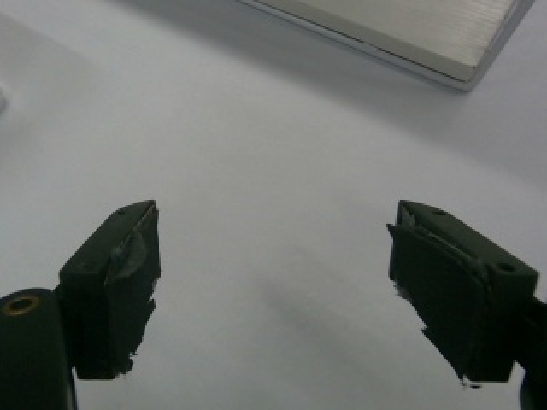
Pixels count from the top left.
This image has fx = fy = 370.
Quick one: depth of pixel <508, 140>? Tell me briefly.
19 cm, roughly.
At what distance from the camera does pixel <510, 72> appear? Tell me briefly.
Around 22 cm.
How far does the camera sit from pixel <506, 195>? Tell me briefly.
About 18 cm from the camera.
Okay, pixel <161, 84> versus pixel <332, 328>: which one's closer to the camera? Tell me briefly.
Should be pixel <332, 328>.
What distance is there between pixel <382, 263> and pixel <332, 328>? Answer in a sentence.
That's roughly 4 cm.
